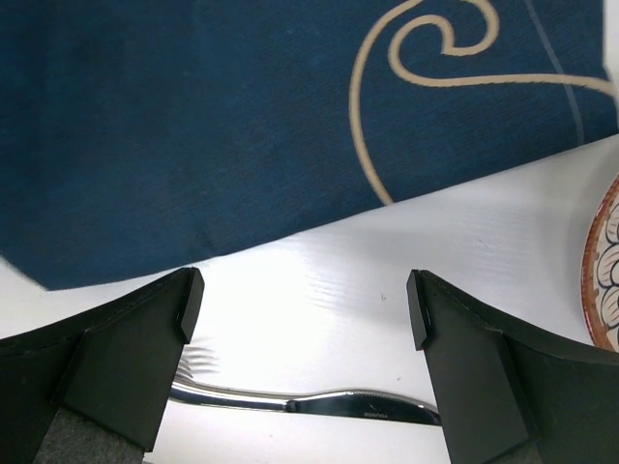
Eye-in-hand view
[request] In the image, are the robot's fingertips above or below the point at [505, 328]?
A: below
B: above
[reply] B
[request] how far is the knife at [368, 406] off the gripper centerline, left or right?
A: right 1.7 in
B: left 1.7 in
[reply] A
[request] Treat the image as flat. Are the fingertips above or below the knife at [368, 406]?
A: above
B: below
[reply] A
